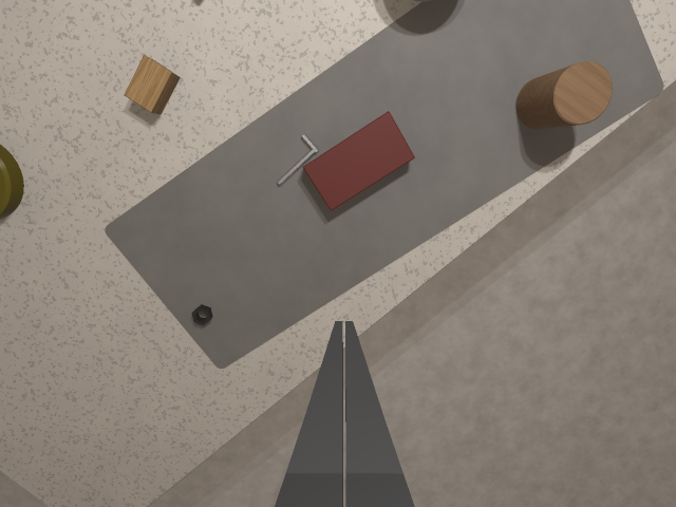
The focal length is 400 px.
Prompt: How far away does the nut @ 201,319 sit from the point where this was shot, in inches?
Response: 18.0 in.

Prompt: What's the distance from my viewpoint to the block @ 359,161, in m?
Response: 0.395 m.

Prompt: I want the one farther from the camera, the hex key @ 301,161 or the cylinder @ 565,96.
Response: The hex key.

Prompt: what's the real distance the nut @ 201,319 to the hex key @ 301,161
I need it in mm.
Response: 214 mm.

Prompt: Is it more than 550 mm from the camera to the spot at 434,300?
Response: Yep.

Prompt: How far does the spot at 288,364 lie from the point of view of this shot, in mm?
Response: 480 mm.

